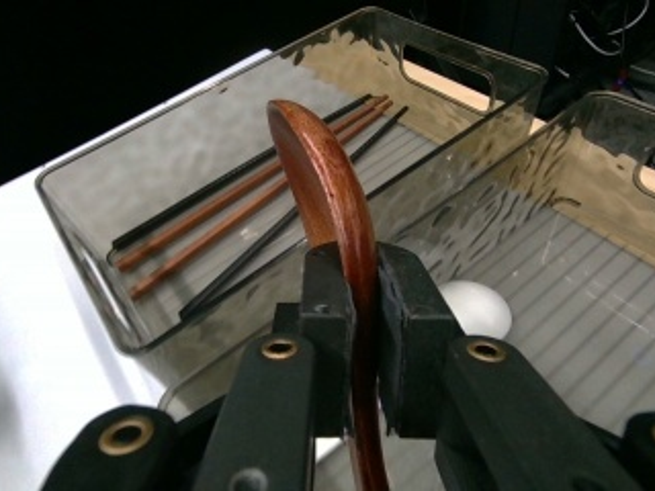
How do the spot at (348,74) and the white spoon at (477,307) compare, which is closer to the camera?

white spoon at (477,307)

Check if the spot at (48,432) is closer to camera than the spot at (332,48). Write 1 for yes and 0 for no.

1

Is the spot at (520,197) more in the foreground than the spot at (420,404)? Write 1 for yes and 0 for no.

0

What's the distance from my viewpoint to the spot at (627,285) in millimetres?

242

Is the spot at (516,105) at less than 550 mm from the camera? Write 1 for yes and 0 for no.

1

